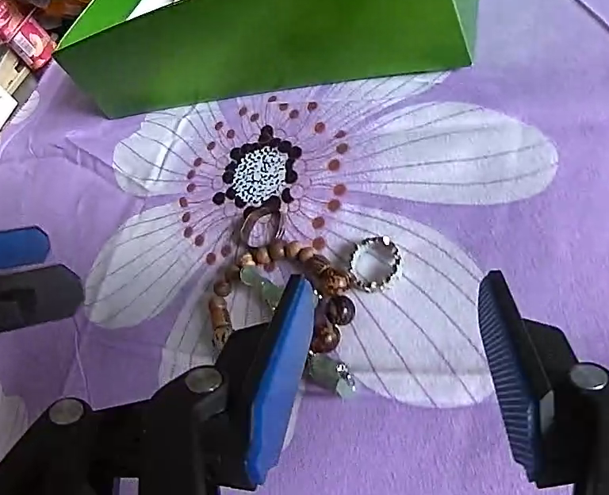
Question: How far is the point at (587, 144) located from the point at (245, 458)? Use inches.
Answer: 7 inches

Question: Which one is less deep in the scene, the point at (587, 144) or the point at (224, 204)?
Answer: the point at (587, 144)

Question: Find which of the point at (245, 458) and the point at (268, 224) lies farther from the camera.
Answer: the point at (268, 224)

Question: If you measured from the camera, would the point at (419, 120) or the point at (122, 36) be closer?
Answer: the point at (419, 120)

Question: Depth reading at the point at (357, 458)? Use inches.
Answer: 6 inches

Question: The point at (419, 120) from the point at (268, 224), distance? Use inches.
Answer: 3 inches

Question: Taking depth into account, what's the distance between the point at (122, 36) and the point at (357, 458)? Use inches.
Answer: 10 inches

